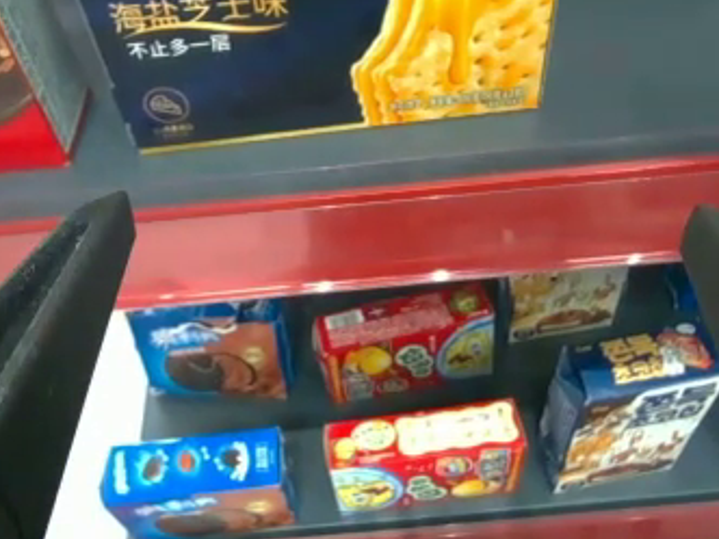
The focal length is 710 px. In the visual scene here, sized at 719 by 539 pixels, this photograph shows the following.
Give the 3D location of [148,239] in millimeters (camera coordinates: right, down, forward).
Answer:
(-76, -11, 252)

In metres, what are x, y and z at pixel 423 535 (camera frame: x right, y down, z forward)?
(0.049, 0.204, 0.543)

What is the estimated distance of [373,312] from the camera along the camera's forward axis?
1.840ft

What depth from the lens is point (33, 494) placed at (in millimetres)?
88

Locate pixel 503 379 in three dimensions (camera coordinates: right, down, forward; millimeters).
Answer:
(122, 93, 598)

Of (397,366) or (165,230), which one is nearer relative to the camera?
(165,230)

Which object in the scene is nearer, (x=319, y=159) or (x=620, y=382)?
(x=319, y=159)

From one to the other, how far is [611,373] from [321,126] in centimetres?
28.7

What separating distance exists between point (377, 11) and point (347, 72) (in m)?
0.03

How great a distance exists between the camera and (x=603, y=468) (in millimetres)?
526

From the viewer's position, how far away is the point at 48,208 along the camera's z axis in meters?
0.25

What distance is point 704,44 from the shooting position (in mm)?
284

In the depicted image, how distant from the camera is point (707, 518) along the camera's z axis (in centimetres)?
54.3

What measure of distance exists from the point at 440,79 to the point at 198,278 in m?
0.11

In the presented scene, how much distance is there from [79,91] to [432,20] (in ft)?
0.47

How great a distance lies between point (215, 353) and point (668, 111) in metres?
0.41

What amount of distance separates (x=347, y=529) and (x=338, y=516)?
12mm

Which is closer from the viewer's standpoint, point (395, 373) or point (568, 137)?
point (568, 137)

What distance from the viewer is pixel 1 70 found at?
8.98 inches

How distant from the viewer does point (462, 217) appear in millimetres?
253

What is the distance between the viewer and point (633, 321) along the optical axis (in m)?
0.62
